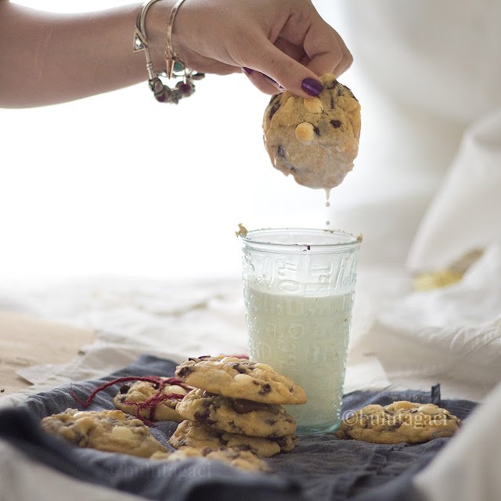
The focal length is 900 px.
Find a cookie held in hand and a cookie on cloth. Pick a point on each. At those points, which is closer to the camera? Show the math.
Cookie held in hand: pixel (313, 135), depth: about 59.6 cm
Cookie on cloth: pixel (239, 379), depth: about 53.5 cm
Comparison: 53.5 < 59.6
Closer to the camera: cookie on cloth
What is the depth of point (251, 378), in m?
0.54
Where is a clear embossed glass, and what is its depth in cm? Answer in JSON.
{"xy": [301, 313], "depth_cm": 59.1}
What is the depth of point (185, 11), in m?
0.66
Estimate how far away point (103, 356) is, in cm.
71.6
